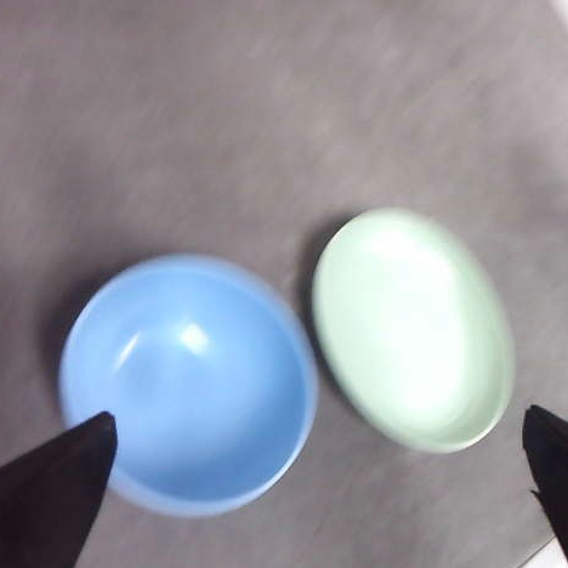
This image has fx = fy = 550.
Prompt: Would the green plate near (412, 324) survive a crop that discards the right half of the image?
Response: no

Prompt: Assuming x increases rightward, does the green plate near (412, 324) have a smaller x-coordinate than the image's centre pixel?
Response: no

